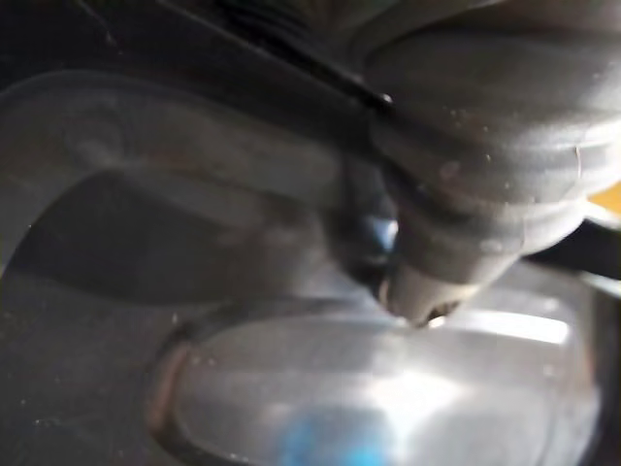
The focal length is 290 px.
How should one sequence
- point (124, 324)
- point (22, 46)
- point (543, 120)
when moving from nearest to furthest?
1. point (543, 120)
2. point (22, 46)
3. point (124, 324)

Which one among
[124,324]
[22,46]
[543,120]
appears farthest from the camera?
[124,324]

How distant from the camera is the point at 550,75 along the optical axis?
0.042m

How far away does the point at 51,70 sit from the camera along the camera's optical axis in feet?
0.232

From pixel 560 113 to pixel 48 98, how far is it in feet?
0.353

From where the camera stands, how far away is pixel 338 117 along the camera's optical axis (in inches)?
3.52

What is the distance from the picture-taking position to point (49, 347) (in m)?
0.082

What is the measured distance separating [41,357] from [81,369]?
0.41 inches

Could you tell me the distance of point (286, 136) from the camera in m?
0.088

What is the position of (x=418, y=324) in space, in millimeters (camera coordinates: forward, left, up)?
(82, -28, -23)

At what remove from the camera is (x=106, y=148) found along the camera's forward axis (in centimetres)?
7.8

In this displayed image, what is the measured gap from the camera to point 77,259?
3.19 inches

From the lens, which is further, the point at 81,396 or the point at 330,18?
the point at 81,396

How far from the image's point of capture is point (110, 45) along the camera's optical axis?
0.073m

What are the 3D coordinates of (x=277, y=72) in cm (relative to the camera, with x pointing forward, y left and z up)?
(8.2, 1.2, 4.7)

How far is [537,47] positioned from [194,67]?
7.6 centimetres

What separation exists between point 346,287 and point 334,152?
0.141ft

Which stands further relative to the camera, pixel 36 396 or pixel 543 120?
pixel 36 396

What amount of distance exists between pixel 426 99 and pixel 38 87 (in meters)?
0.090

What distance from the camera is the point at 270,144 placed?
0.087 m

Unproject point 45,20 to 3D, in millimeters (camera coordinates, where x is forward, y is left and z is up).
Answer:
(68, 64, 52)

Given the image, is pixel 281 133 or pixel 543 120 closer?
pixel 543 120

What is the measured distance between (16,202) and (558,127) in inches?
4.58
